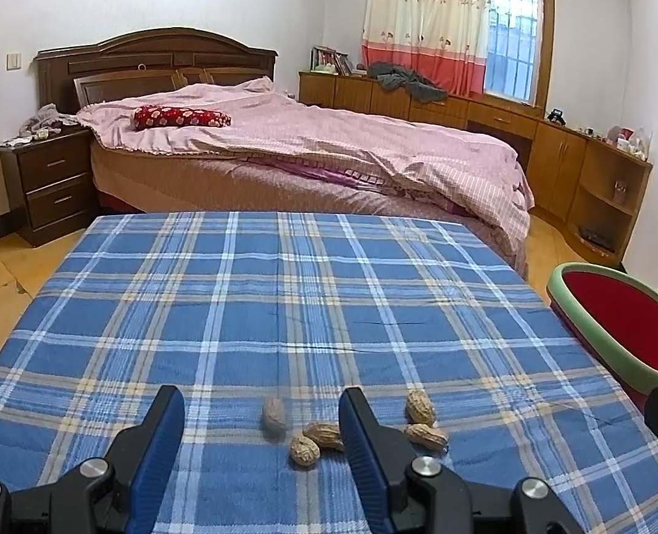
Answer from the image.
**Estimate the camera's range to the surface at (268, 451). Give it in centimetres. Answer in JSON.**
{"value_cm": 20}

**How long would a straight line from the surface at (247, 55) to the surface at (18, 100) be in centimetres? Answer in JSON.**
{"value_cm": 184}

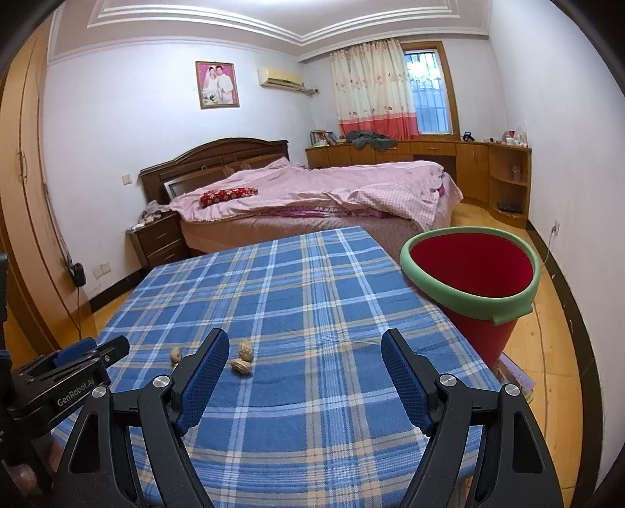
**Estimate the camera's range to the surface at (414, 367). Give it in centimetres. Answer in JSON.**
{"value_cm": 8}

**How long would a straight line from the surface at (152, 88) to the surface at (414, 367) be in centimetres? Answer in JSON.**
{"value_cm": 278}

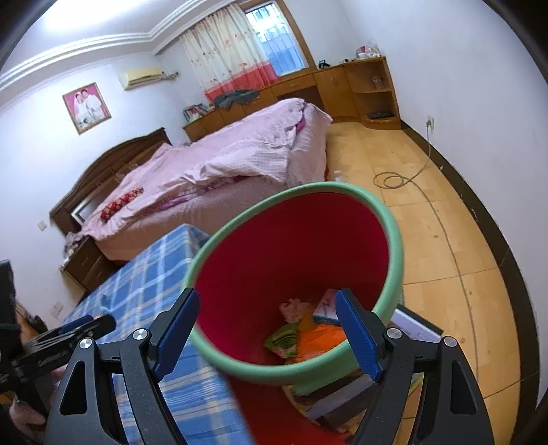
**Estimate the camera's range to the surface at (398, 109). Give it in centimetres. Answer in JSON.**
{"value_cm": 156}

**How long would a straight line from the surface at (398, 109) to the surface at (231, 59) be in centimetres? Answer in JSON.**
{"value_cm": 252}

